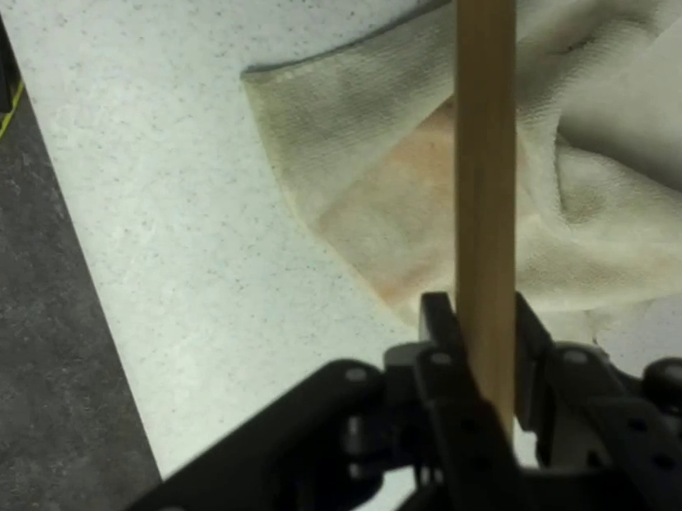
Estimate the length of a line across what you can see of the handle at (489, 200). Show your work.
Actual size: about 1.4 cm
Endpoints: (455, 200), (515, 200)
Apparent size = 515 - 455 = 60 px
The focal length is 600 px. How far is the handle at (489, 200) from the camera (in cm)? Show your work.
Distance = focal length * actual size / apparent size = 600 * 1.4 / 60 = 14.0 cm
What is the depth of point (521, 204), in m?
0.32
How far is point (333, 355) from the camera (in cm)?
36.4
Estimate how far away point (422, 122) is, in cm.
28.2
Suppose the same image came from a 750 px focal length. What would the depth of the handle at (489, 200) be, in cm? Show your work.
Distance = focal length * actual size / apparent size = 750 * 1.4 / 60 = 17.5 cm
